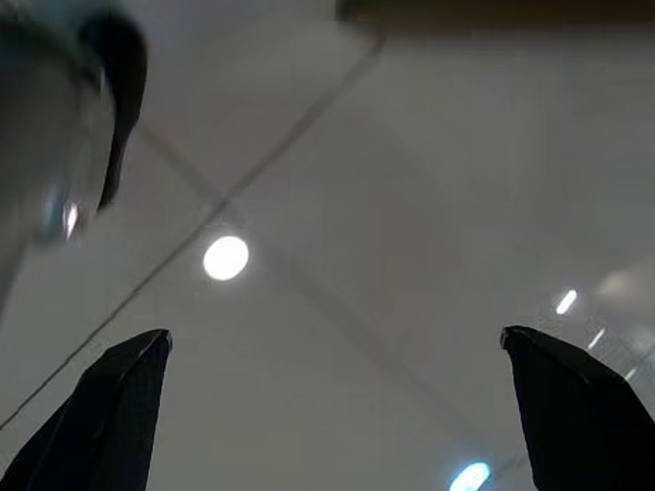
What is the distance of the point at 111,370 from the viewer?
0.286 ft

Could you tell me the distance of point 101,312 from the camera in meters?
0.62

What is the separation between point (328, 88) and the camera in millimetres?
607

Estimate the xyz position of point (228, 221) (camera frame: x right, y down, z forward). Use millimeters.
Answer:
(-110, -26, 630)

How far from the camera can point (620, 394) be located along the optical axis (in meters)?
0.09

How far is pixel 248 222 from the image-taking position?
2.084 ft

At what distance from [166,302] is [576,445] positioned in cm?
59.3

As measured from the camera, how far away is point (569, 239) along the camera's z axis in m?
0.84

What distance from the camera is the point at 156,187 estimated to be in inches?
23.60

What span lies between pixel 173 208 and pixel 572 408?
563 mm

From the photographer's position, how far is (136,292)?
2.054 feet

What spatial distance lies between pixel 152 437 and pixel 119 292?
1.832 feet

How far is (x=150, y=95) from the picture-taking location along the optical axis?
0.57 metres

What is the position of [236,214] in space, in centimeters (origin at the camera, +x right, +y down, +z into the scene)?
(-10.1, -3.4, 63.0)

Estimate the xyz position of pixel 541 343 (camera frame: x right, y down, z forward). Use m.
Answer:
(0.039, 0.018, 0.107)
